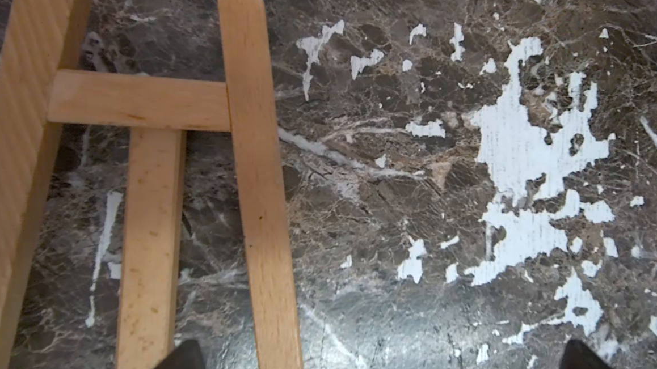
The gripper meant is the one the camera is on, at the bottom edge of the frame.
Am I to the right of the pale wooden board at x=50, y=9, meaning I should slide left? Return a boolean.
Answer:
True
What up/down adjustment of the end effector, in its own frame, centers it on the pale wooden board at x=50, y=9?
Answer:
Up 6.6 centimetres.
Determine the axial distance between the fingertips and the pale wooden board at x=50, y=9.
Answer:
8.3 centimetres.
